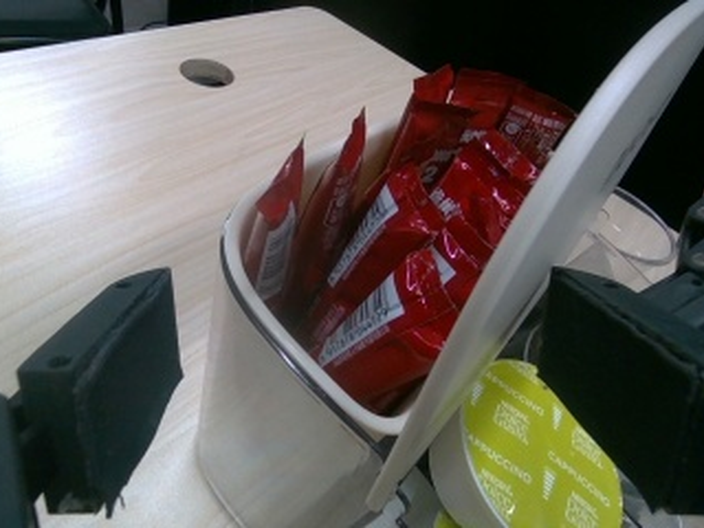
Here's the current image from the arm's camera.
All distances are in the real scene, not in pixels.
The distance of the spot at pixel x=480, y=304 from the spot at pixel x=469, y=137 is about 13 cm.
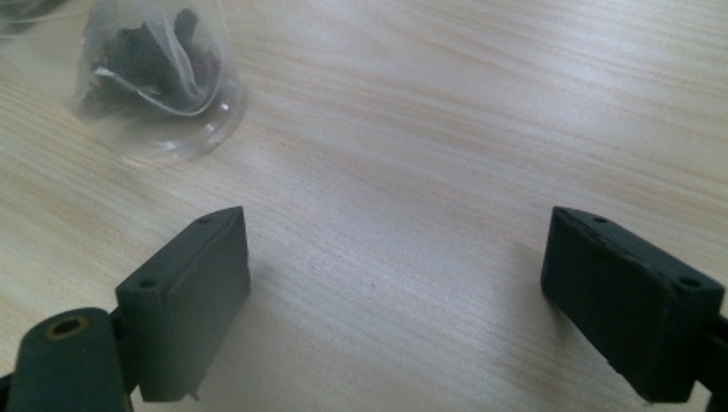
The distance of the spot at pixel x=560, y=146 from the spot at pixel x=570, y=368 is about 8 cm.
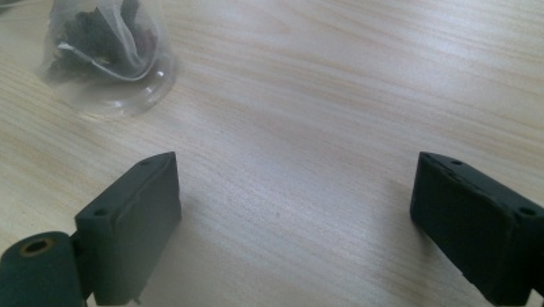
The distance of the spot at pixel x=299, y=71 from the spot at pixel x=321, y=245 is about 8 cm.
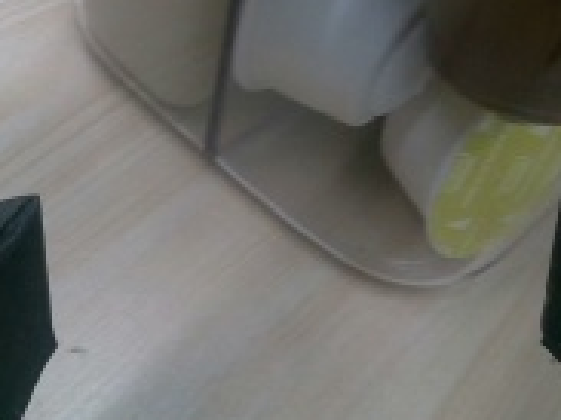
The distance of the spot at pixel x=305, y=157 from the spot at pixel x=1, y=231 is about 11 cm.
